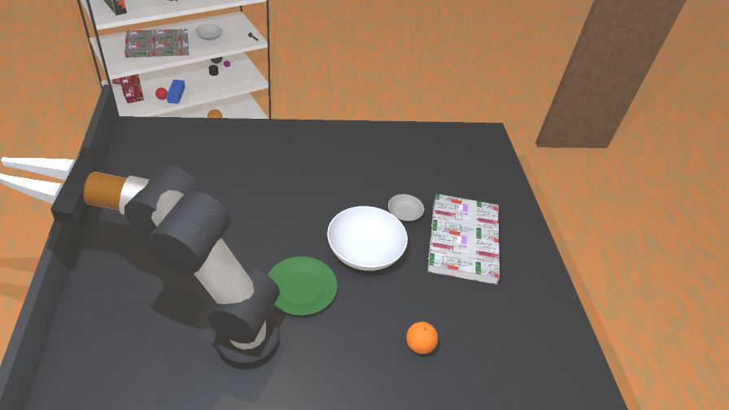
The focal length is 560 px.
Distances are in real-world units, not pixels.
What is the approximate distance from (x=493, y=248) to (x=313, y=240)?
44.8cm

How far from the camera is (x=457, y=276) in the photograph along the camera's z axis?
53.79 inches

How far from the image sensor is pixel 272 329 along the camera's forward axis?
1177 millimetres

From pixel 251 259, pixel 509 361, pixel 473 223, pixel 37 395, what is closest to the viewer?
pixel 37 395

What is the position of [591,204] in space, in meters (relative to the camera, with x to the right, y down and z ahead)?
(1.004, -0.002, 2.500)

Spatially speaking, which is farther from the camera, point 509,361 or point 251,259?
point 251,259

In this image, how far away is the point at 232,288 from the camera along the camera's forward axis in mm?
1022

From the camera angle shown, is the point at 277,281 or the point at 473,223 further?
the point at 473,223

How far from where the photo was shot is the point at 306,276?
4.319ft

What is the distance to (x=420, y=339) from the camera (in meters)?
1.172

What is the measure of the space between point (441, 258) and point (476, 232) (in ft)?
0.447

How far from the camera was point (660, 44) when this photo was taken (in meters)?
2.384

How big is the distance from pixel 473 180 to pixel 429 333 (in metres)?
0.580

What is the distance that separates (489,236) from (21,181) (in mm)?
1034

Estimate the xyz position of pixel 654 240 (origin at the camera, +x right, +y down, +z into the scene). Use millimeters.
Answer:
(1226, 150, 2385)

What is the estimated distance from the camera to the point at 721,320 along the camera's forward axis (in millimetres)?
2127

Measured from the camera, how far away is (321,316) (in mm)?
1251

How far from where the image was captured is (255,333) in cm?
104.3

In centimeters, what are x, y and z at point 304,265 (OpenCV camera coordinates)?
(-14.1, 14.3, 133.1)

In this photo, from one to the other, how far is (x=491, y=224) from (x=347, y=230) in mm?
375

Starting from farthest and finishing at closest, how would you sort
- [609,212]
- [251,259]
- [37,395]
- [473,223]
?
1. [609,212]
2. [473,223]
3. [251,259]
4. [37,395]

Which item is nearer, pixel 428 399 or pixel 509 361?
pixel 428 399

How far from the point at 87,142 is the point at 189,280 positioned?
462 mm
